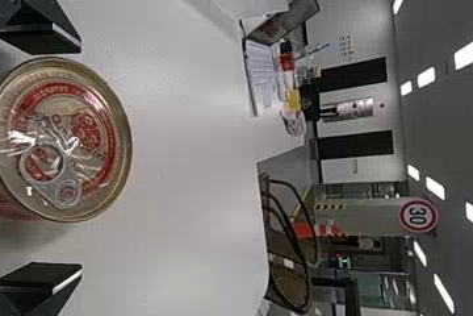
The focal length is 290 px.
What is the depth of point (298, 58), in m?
1.321
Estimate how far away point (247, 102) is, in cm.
49.8
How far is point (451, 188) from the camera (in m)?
4.640
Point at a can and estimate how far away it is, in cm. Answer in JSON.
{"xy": [58, 137], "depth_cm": 12.9}
